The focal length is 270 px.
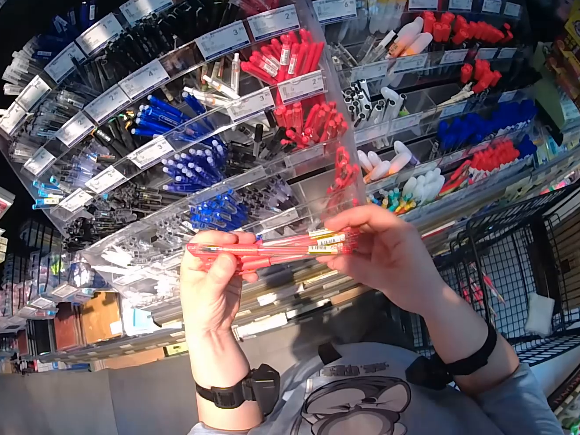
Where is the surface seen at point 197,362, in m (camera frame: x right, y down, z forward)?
(-0.108, 0.171, 0.273)

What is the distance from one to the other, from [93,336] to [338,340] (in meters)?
1.186

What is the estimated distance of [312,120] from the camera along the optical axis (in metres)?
0.378

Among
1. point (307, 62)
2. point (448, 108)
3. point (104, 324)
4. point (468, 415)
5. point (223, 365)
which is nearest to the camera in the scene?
point (468, 415)

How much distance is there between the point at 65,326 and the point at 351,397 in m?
1.186

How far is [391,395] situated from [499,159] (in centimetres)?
55.1

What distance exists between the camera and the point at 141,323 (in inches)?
31.06

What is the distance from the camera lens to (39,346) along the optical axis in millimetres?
869

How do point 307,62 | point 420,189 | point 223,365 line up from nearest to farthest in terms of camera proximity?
point 223,365, point 307,62, point 420,189

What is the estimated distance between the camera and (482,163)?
48.4 centimetres

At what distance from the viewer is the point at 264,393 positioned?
0.280 meters

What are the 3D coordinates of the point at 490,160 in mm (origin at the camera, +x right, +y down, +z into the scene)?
(458, -138, 478)

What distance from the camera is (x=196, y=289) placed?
0.807 ft

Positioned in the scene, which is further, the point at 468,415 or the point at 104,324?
the point at 104,324

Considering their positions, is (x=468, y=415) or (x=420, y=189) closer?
(x=468, y=415)

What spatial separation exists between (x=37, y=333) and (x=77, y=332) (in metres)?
0.561

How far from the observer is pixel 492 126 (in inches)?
16.71

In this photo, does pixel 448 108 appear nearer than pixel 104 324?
Yes

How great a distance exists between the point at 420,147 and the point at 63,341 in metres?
1.460

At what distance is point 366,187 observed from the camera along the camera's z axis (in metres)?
0.471

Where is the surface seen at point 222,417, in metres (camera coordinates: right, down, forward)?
(-0.086, 0.263, 0.277)

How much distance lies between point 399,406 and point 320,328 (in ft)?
3.801

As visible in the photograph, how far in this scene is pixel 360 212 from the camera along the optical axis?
227 millimetres
